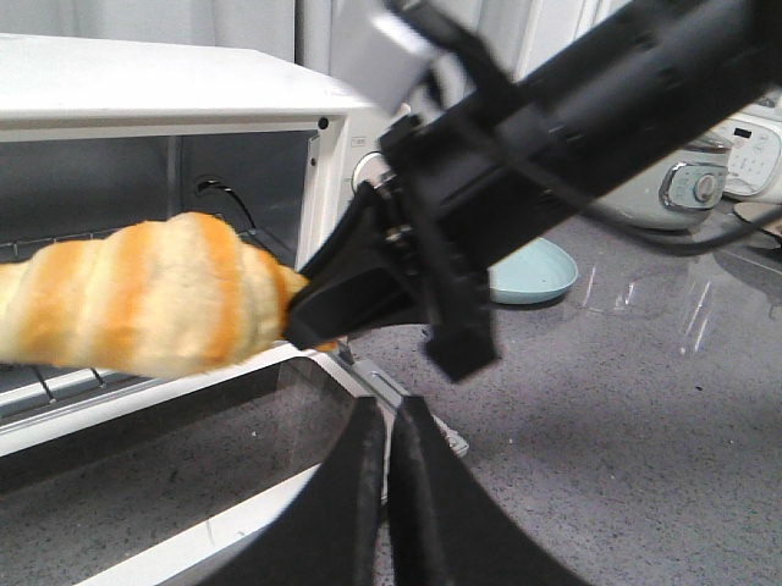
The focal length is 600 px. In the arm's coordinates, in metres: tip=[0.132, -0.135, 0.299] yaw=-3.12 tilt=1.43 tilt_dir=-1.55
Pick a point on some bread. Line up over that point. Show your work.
Bread: pixel (147, 293)
Where the gripper would land: below the image
Error right in the image: about -0.091 m
Error up in the image: about 0.115 m
Image right, in the arm's axes = (cos(yaw), sin(yaw)) = (cos(-3.12), sin(-3.12)) = (-1.000, -0.022)
Image up, in the arm's axes = (-sin(yaw), cos(yaw)) = (0.022, -1.000)
Move = error right * image right + error up * image up = -0.091 * (-1.000, -0.022) + 0.115 * (0.022, -1.000) = (0.094, -0.113) m
Target = tip + move = (0.132, -0.135) + (0.094, -0.113) = (0.226, -0.248) m
Length of the move = sqrt(0.094^2 + (-0.113)^2) = 0.147 m
Lined up to begin with (within 0.02 m)? 0.147 >= 0.02, so no
